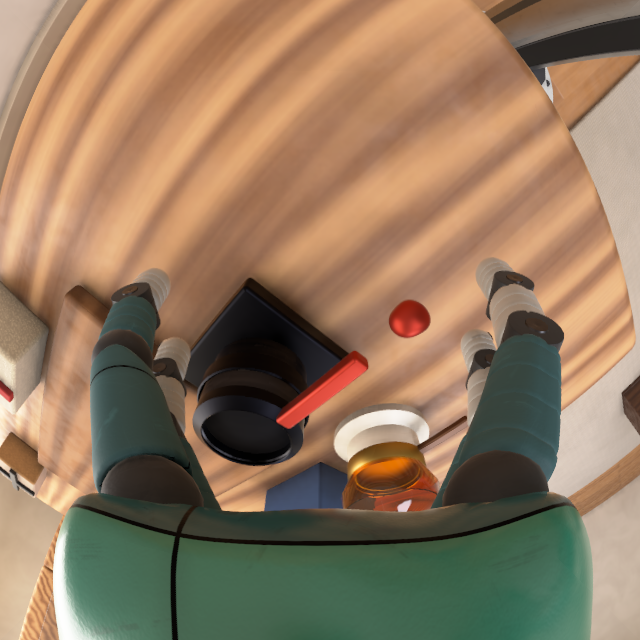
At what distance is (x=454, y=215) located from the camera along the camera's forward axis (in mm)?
181

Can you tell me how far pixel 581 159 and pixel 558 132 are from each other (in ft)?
0.10

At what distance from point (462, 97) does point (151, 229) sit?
0.21 metres

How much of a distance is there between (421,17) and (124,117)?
0.19 meters

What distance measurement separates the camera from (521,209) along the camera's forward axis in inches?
6.92

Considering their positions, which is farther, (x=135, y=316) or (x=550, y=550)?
(x=135, y=316)

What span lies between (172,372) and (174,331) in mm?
121

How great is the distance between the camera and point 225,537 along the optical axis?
3.0 cm

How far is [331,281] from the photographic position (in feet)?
0.68

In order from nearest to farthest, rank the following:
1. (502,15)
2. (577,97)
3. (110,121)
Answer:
1. (110,121)
2. (502,15)
3. (577,97)

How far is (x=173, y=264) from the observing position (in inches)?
7.86

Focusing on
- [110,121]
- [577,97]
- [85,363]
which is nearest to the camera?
[110,121]

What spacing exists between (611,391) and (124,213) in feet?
7.43

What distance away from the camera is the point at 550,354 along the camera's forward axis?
0.203 ft

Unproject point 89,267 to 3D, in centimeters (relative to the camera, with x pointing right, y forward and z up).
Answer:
(-17.8, 19.9, 4.1)

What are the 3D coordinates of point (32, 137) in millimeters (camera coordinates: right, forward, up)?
(-216, 140, 137)

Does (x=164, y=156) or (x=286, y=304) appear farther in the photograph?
(x=286, y=304)

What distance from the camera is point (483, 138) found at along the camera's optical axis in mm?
154

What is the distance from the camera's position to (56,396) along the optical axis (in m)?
0.25

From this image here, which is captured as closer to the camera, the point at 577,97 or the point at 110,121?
the point at 110,121

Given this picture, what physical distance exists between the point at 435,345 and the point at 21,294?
1.245ft

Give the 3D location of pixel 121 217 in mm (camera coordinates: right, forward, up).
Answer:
(-136, 180, 70)

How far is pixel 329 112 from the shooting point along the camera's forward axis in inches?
5.96
